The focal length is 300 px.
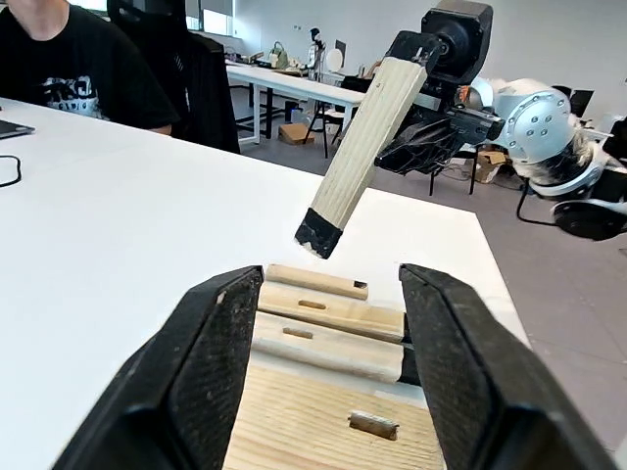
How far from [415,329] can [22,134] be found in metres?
0.934

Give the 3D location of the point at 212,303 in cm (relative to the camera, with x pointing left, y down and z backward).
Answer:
(2.6, 1.1, -6.9)

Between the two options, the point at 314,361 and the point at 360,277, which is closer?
the point at 314,361

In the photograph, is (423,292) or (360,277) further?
(360,277)

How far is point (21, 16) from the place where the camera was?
0.696 metres

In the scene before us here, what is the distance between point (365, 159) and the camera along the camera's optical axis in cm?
18.7

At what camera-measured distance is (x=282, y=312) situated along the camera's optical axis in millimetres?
321

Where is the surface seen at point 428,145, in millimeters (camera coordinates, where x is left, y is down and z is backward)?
(-73, -75, -206)

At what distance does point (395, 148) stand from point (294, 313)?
201 mm

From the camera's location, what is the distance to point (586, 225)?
310 millimetres

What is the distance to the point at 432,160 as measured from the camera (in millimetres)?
217

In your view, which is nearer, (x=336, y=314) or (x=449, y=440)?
(x=449, y=440)

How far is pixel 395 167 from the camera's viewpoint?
20.1 cm

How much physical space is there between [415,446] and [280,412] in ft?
0.338

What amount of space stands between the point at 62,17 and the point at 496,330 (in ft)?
3.762

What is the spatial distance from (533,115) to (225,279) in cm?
29.4

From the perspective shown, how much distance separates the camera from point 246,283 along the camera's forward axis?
0.086m

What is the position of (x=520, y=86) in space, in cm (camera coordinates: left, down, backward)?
(-17.3, -14.6, -25.9)

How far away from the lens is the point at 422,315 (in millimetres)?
82

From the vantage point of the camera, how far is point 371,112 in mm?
186

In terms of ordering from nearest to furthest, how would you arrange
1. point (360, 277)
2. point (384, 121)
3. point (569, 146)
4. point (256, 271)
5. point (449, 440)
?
point (449, 440), point (256, 271), point (384, 121), point (569, 146), point (360, 277)

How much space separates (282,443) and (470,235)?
0.526 m

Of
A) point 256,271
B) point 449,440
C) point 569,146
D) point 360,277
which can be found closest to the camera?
point 449,440
